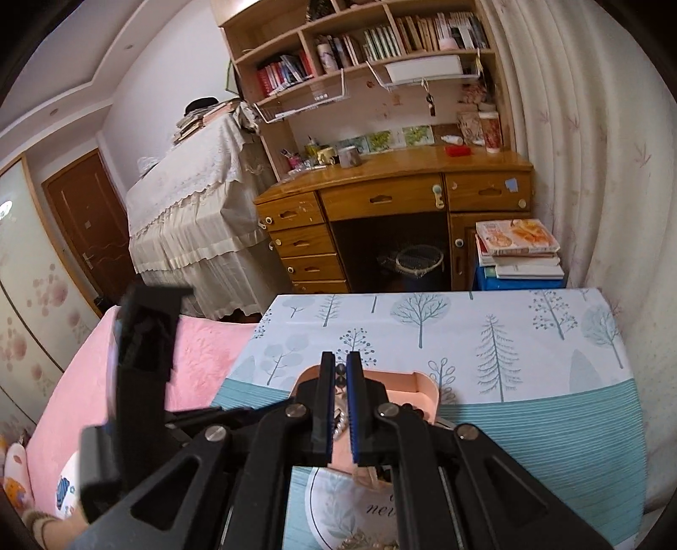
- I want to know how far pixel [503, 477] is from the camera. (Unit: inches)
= 1.8
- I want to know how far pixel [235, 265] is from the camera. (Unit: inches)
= 51.1
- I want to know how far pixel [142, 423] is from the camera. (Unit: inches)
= 2.7
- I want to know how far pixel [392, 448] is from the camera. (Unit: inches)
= 2.6
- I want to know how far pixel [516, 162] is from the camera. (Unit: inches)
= 26.7
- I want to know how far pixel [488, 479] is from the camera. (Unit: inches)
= 1.7
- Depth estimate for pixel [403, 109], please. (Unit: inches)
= 42.4
